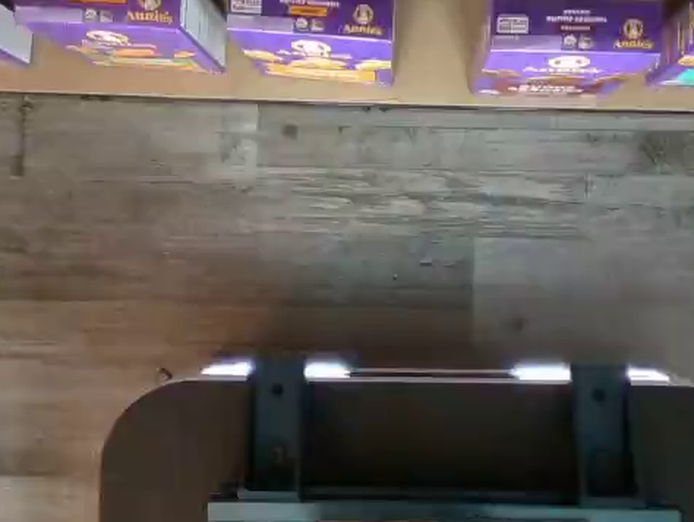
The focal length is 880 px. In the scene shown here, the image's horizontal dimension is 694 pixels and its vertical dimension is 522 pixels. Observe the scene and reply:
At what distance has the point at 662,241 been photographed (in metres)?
0.979

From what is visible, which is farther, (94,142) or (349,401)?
(94,142)

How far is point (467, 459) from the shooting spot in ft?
2.176

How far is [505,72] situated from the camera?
0.798 meters

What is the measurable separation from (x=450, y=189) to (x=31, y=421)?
546mm

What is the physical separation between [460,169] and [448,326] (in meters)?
0.178

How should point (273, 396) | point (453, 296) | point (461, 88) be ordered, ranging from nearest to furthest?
point (273, 396) → point (461, 88) → point (453, 296)

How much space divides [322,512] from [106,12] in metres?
0.438

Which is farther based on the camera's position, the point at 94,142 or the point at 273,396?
the point at 94,142

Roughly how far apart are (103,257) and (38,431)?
21.2 cm

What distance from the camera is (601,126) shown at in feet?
3.215

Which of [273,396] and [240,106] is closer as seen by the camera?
[273,396]

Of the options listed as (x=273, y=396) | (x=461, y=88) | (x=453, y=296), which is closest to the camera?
(x=273, y=396)

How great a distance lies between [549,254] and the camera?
987 mm

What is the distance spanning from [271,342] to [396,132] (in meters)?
0.277

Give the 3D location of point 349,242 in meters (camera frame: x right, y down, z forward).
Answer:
(0.002, -0.021, 1.001)

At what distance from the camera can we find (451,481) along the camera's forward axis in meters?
0.662

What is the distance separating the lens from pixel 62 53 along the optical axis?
94.4 centimetres

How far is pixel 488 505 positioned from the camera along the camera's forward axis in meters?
0.604

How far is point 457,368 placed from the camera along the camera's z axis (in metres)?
0.994

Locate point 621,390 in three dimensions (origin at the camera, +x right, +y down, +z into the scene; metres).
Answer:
(0.199, 0.094, 0.636)

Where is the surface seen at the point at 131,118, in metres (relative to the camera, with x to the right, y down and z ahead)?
(-0.245, -0.162, 1.013)

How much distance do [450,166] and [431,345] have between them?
0.203 metres
